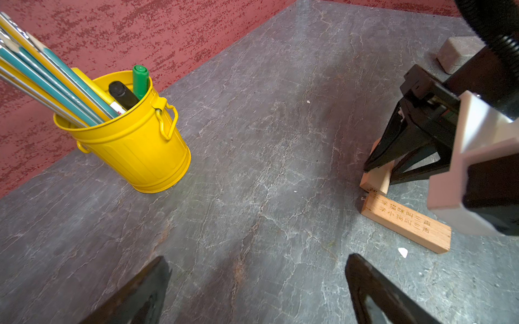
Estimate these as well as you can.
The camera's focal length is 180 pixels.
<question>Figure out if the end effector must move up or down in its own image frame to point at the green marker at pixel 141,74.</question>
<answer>up</answer>
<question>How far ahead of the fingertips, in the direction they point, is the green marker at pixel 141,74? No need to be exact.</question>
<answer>143 millimeters</answer>
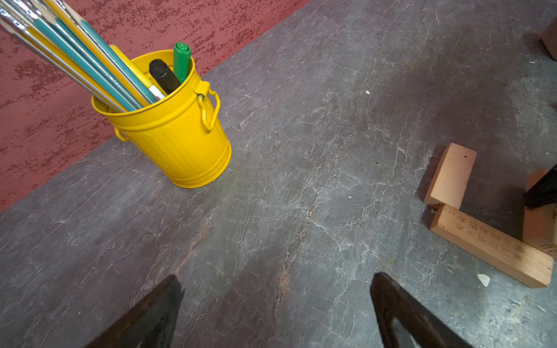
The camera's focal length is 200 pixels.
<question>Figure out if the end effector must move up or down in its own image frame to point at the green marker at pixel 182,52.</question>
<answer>up</answer>
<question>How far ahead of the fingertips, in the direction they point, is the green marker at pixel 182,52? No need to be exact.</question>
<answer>141 millimeters</answer>
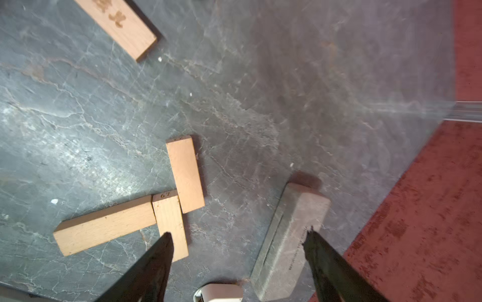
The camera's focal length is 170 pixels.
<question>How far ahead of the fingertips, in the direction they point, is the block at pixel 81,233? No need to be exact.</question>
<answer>37 millimeters</answer>
